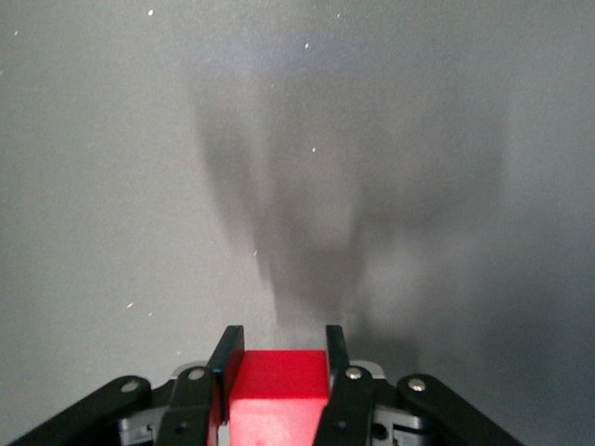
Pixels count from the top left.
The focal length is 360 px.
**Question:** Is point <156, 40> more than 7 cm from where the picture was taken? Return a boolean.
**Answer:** True

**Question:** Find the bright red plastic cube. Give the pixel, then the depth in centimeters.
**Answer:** <279, 398>, 11.7 cm

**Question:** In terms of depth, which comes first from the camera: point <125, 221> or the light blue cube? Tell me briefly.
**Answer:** I can't spot any light blue cube.

